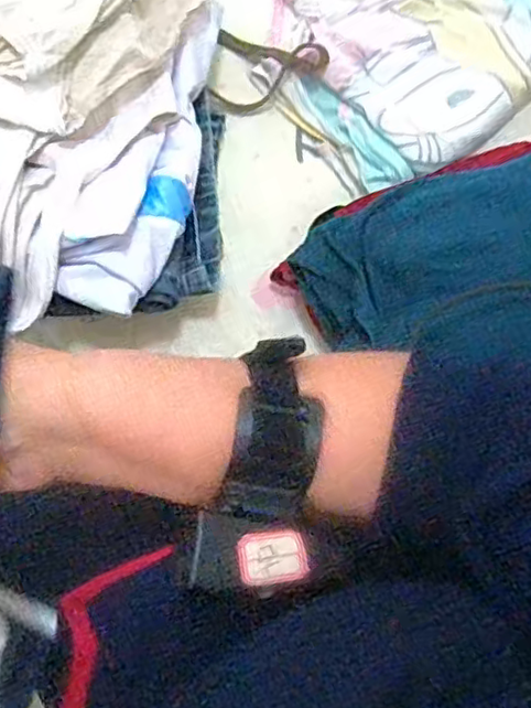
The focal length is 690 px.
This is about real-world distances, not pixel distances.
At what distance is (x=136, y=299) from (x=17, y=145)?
0.131 m

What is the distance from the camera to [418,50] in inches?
22.70

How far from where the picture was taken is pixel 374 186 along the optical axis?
0.559 meters

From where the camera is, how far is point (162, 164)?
1.568 feet

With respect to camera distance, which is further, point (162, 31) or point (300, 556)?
point (162, 31)

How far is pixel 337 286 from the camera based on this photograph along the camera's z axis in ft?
1.629

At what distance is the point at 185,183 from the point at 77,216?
80mm

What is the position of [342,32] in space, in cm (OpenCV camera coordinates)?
(6.4, -26.9, 58.5)

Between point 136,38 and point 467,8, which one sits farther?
point 467,8

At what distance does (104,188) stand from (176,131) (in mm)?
77

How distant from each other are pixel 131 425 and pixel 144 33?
0.313 m

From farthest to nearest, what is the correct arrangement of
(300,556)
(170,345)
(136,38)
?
(170,345) → (136,38) → (300,556)

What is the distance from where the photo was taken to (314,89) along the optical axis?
571 millimetres

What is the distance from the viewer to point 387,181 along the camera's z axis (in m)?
0.559

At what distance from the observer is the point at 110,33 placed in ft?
1.476

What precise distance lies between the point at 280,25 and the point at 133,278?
0.988 ft

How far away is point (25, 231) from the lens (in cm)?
45.3

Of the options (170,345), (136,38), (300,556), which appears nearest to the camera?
(300,556)

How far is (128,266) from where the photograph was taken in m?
0.449

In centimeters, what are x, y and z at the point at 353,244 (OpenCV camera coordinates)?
(6.2, -7.8, 49.9)

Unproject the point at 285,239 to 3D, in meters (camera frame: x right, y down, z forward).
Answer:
(0.016, -0.093, 0.569)

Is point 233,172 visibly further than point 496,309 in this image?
Yes

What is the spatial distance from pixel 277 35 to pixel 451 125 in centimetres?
17.3
